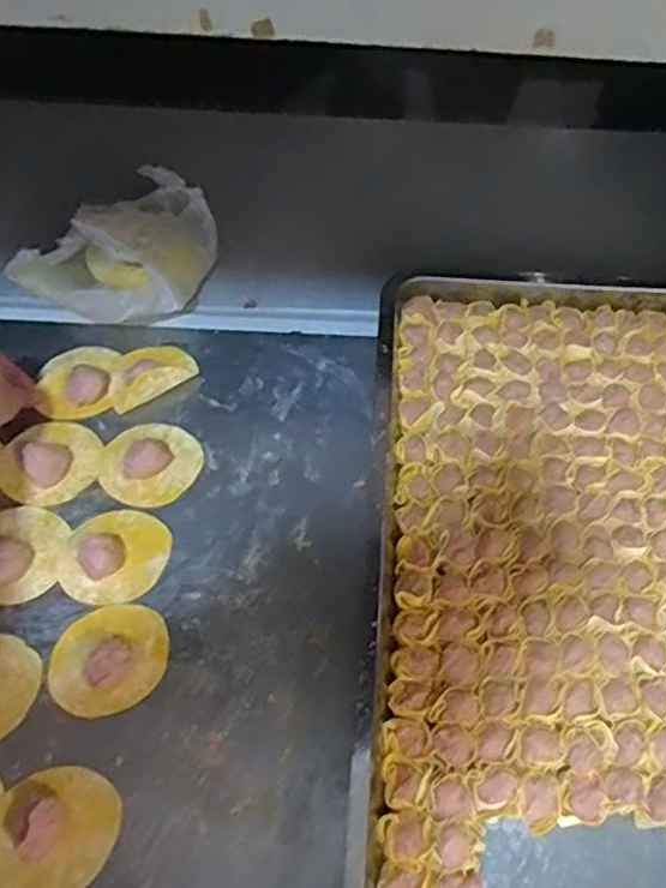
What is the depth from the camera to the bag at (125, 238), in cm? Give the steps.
Opposite edges: (40, 297), (198, 186)
Actual size parallel to the image plane ≈ 17.7 cm
Apparent size = sqrt((198 - 40)^2 + (297 - 186)^2) = 193 px
Focal length ≈ 720 px
Distance from the camera = focal length * actual size / apparent size = 720 * 17.7 / 193 = 66.0 cm
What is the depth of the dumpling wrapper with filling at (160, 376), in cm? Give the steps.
Opposite edges: (111, 407), (198, 365)
Actual size parallel to the image plane ≈ 8.6 cm
Apparent size = sqrt((198 - 111)^2 + (407 - 365)^2) = 97 px
Distance from the camera = focal length * actual size / apparent size = 720 * 8.6 / 97 = 63.8 cm
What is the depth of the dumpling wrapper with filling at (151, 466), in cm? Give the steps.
Opposite edges: (99, 466), (203, 465)
Actual size parallel to the image plane ≈ 8.7 cm
Apparent size = sqrt((203 - 99)^2 + (466 - 465)^2) = 104 px
Distance from the camera = focal length * actual size / apparent size = 720 * 8.7 / 104 = 60.2 cm
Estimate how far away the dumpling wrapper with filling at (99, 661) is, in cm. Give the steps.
Opposite edges: (46, 661), (168, 661)
Actual size parallel to the image plane ≈ 8.9 cm
Apparent size = 168 - 46 = 122 px
Distance from the camera = focal length * actual size / apparent size = 720 * 8.9 / 122 = 52.5 cm
